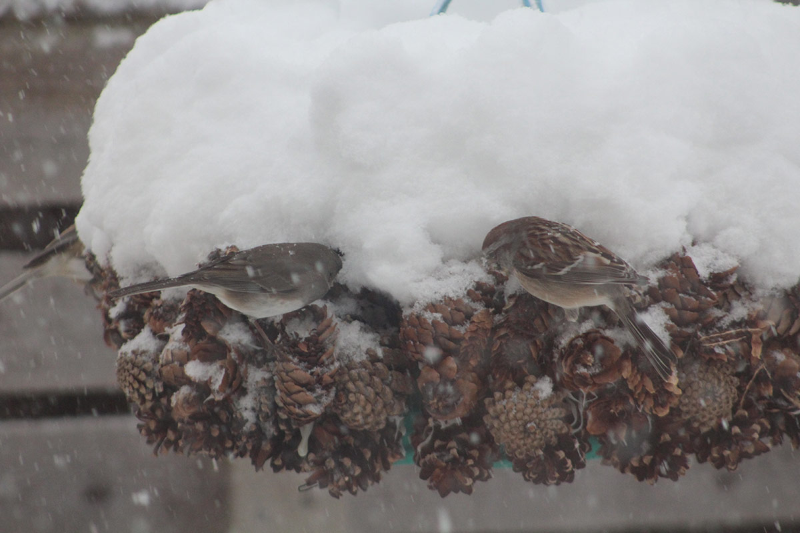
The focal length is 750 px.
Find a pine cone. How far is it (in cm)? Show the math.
Position in the image: (305, 364)
Endpoints: (297, 427), (311, 305)
Size in pixels = √((311 − 297)² + (427 − 305)²) = 123 px
True size ≈ 7.0 cm
Distance from the camera = focal length × true size ÷ size in pixels = 750 × 7.0 ÷ 123 = 42.7 cm
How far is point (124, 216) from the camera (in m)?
0.501
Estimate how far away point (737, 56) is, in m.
0.465
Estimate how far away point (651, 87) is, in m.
0.457
